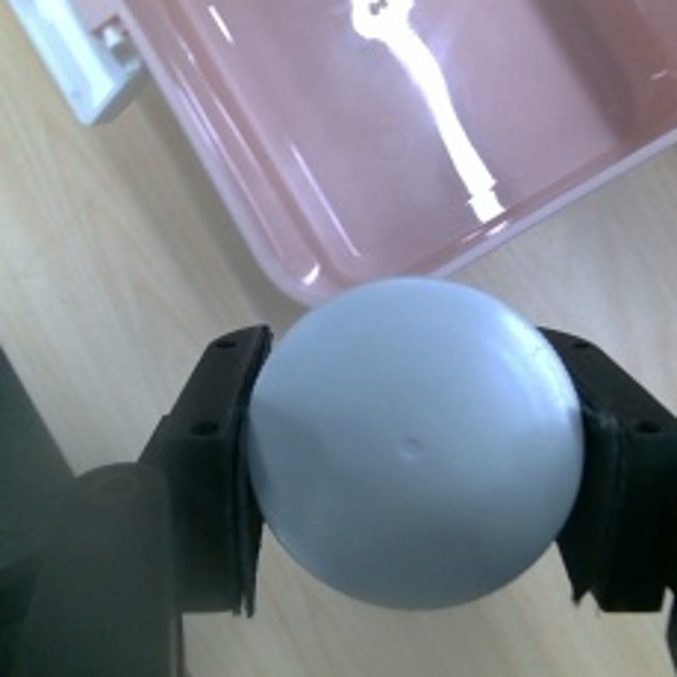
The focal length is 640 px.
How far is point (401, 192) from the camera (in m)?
0.274
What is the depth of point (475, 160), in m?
0.270
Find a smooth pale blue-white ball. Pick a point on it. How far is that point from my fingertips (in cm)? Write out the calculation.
Where the fingertips would meet: at (390, 375), depth ≈ 11.2 cm
Smooth pale blue-white ball: at (416, 431), depth ≈ 7.7 cm
Ahead = object depth - fingertip depth = 7.7 - 11.2 = -3.5 cm
Right of the fingertips ≈ 0.0 cm
Down from the fingertips ≈ 0.5 cm
Total distance = √(ahead² + right² + down²) = √((-3.5)² + 0.0² + 0.5²) = 3.5 cm
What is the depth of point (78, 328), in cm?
29.0
